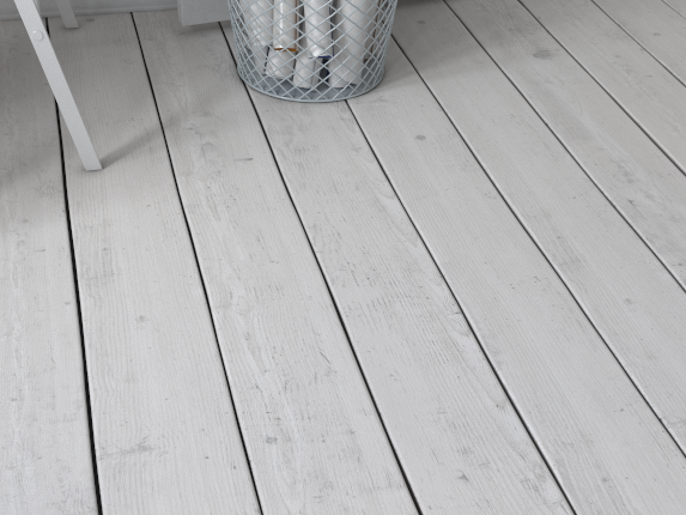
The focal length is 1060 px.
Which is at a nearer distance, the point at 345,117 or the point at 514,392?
the point at 514,392

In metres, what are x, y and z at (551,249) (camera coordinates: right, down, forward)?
(0.32, -0.01, 1.64)

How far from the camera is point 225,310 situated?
1495 millimetres

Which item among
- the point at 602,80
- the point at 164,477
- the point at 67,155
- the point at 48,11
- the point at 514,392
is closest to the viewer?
the point at 164,477

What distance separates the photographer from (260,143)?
1.87 meters

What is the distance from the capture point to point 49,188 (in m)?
1.73

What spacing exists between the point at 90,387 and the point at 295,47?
830 millimetres

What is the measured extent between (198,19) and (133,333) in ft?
3.10

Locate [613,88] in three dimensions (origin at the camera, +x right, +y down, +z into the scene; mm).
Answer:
(541, -339, 2093)

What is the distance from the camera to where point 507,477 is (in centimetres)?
126

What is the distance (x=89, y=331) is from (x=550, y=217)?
74cm

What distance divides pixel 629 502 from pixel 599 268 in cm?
46

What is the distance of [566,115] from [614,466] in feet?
2.92

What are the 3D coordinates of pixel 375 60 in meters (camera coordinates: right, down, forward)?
(0.06, -0.37, 2.01)

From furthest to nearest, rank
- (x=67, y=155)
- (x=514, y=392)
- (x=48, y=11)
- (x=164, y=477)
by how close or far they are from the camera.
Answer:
(x=48, y=11)
(x=67, y=155)
(x=514, y=392)
(x=164, y=477)

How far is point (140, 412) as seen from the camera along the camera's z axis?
133 cm

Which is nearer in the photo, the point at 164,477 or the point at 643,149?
the point at 164,477

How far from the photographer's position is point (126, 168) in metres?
1.79

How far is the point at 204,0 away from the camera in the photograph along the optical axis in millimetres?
2168

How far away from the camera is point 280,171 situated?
5.92 feet

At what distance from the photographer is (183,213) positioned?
67.5 inches

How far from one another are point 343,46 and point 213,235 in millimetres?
535
